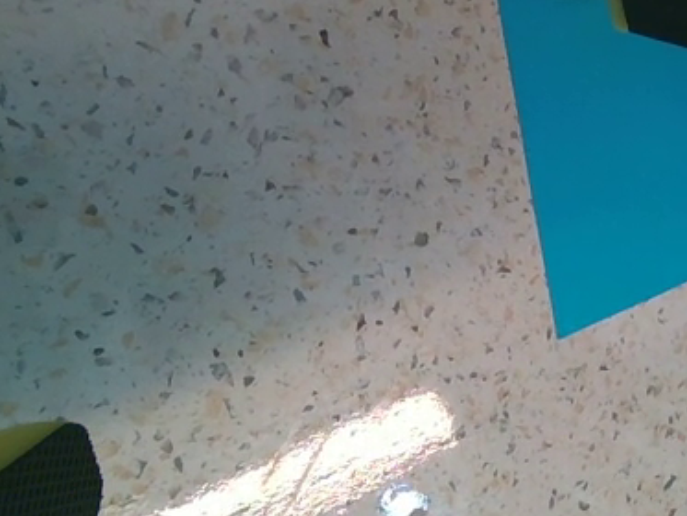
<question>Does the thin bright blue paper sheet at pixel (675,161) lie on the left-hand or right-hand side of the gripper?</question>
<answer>Right.</answer>
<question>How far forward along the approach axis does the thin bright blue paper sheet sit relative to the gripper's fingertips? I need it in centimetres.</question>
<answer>12.3 centimetres.</answer>
